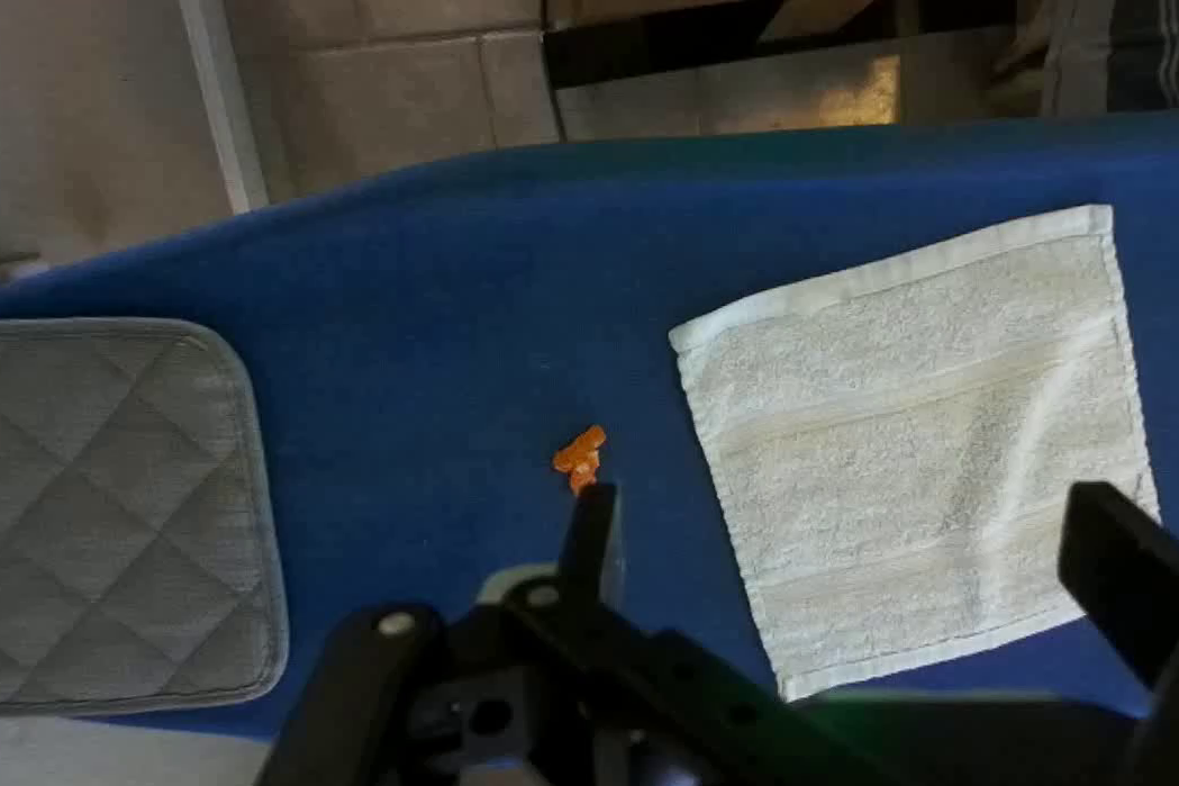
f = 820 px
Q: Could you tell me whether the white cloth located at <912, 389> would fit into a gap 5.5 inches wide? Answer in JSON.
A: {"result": false}
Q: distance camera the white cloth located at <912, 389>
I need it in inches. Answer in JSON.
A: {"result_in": 17.1}
